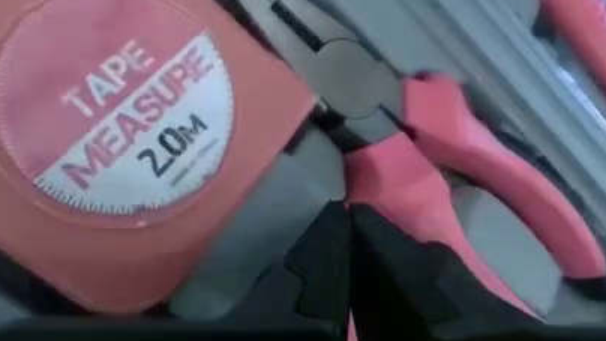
Prompt: Which of the round tape measure @ (96, 123) or the spot at (435, 105) is the shorter distance from the camera?
Response: The round tape measure @ (96, 123).

Prompt: How far does the camera sit from the spot at (524, 9)? Roughly is fine.
Response: 15cm.

Prompt: From this vantage point, how far off is the spot at (500, 140)? Roughly is fine.
Response: 14cm.

Prompt: distance from camera to the spot at (99, 223)? Roughly is fine.
Response: 8cm.

Prompt: Which is at a greater distance from the camera, the spot at (206, 149) or the spot at (564, 50)?
Response: The spot at (564, 50).

Prompt: distance from camera to the spot at (212, 152)? Roughly is fine.
Response: 9cm.

